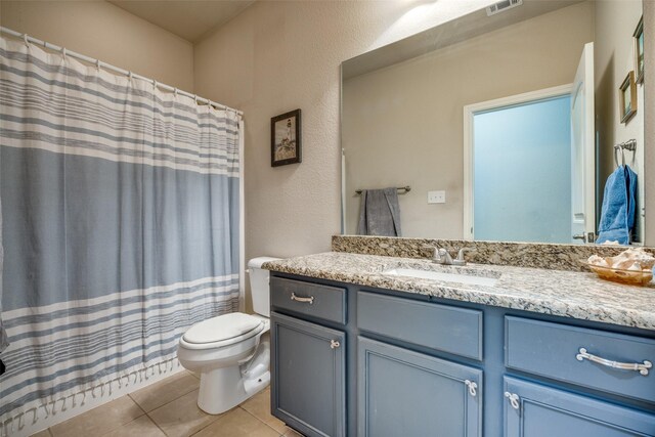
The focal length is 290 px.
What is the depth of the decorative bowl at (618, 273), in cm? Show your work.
Opposite edges: (590, 270), (652, 276)
Actual span: about 18.9 cm
Span in pixels = sqrt((652 - 590)^2 + (276 - 270)^2) = 62 px
Depth = focal length * actual span / span in pixels = 290 * 18.9 / 62 = 88.4 cm
